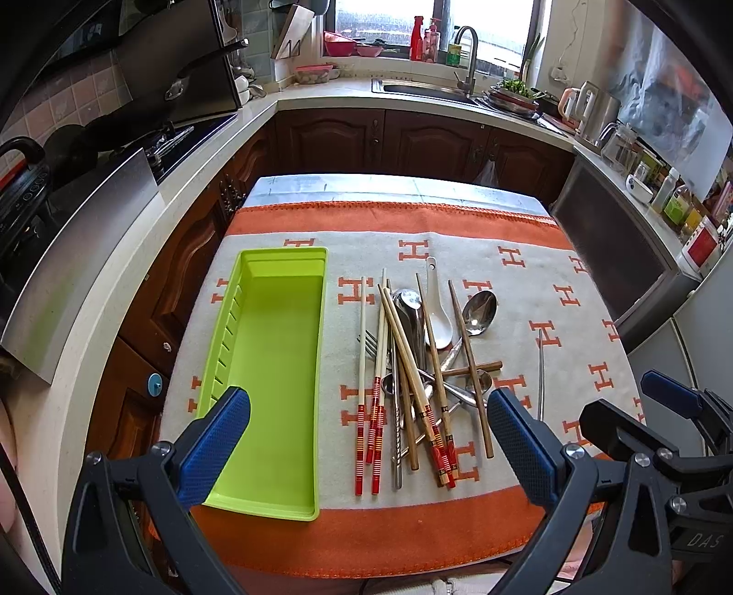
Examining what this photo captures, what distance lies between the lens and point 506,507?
0.686 ft

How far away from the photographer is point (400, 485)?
22.4 cm

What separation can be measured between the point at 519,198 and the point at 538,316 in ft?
1.179

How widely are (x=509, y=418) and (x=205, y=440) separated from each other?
0.350 feet

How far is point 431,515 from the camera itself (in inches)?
8.29

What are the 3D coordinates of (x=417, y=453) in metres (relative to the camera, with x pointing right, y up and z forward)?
(0.051, -0.140, 0.248)

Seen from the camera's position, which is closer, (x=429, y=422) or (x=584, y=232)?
(x=429, y=422)

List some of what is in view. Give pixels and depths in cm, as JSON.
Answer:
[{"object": "white ceramic spoon", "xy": [438, 315], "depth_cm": 34.1}, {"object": "fork", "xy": [369, 341], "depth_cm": 31.8}, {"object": "empty lime-green utensil tray", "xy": [270, 366], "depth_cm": 29.4}, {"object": "sink", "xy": [431, 91], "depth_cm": 90.0}, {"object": "large metal spoon", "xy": [479, 311], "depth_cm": 33.1}]

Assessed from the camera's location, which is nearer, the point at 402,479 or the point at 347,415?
the point at 402,479

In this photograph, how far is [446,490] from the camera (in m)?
0.225

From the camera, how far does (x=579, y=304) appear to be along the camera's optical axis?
374 millimetres

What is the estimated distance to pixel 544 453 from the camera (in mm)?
66

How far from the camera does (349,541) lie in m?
0.194

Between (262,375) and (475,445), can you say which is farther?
(262,375)

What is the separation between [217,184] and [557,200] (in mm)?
1166

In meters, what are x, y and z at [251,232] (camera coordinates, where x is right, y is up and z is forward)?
(-0.187, 0.129, 0.424)

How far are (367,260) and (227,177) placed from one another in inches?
15.53

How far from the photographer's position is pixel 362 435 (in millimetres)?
251
